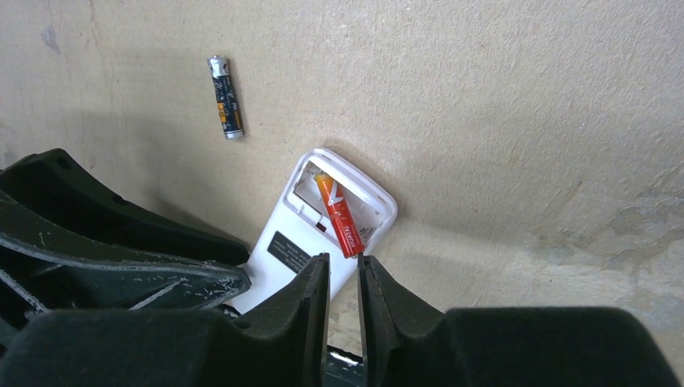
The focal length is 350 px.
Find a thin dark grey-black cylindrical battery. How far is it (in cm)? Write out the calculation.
Location: (227, 100)
Opposite edges: (216, 56), (234, 138)
Apparent span = √((234 − 216)² + (138 − 56)²) = 84 px
True span ≈ 4.2 cm
Distance from the camera = focal length × true span / apparent span = 350 × 4.2 / 84 = 17.5 cm
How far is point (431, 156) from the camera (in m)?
0.157
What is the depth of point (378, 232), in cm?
16.5
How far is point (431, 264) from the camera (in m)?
0.178
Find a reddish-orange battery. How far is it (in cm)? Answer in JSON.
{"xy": [331, 189], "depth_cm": 16.6}
